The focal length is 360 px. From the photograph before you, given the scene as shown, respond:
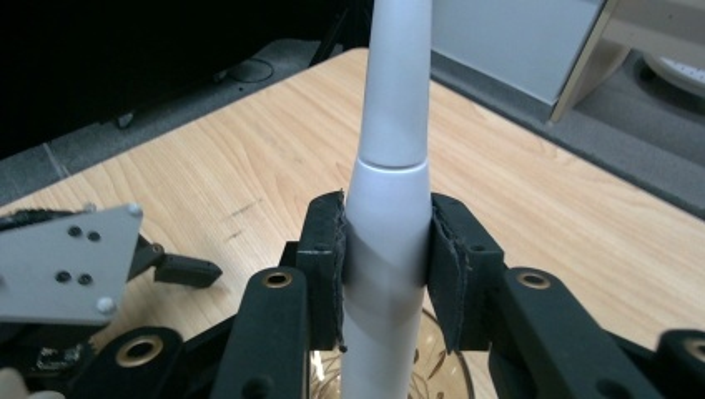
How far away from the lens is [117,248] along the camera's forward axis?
0.155 meters

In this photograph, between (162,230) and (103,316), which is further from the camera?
(162,230)

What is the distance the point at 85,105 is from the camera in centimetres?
117.9

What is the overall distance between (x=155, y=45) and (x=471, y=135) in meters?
1.235

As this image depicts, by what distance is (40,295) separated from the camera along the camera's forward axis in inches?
4.97

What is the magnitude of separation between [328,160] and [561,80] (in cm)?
119.2

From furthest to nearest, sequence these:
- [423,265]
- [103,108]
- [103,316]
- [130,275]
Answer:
[103,108]
[130,275]
[103,316]
[423,265]

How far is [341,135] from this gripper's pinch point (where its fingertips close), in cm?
27.8

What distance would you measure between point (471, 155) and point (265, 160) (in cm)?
20.4

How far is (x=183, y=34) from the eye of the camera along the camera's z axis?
1.255m

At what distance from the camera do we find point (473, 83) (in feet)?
4.710

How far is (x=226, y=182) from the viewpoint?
33.7 centimetres

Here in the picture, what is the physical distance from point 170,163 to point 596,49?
1.294 meters

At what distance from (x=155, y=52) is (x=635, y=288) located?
142.4 centimetres

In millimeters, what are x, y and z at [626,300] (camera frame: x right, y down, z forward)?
(198, 72, 257)

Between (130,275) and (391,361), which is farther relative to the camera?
(130,275)

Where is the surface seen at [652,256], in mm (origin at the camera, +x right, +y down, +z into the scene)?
(236, 44, 281)

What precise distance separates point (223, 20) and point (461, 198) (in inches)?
52.48

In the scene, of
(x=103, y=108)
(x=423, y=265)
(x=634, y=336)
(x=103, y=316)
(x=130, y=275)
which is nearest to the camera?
(x=423, y=265)

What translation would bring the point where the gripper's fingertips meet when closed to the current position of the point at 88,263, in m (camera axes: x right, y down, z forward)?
(-0.114, 0.017, 0.031)

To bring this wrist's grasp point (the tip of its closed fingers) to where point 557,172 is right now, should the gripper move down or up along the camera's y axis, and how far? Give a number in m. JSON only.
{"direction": "up", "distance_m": 0.035}

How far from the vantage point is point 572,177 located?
1.104ft

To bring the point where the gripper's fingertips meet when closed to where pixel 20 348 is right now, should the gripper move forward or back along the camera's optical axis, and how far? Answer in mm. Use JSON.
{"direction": "forward", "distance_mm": 26}

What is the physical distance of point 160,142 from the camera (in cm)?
37.6

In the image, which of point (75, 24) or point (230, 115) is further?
point (75, 24)

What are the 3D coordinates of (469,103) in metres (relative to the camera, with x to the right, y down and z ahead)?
(0.136, -0.111, 0.413)

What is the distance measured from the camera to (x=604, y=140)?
1.246 metres
